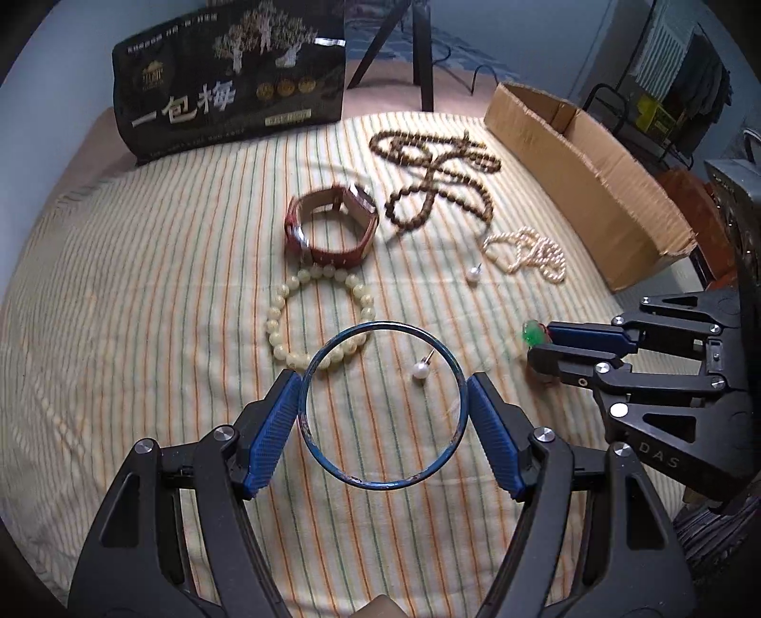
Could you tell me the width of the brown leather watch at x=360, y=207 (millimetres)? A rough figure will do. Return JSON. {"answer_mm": 56}
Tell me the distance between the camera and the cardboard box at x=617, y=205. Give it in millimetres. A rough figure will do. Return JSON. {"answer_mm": 162}
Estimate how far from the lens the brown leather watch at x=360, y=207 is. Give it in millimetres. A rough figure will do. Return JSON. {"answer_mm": 178}
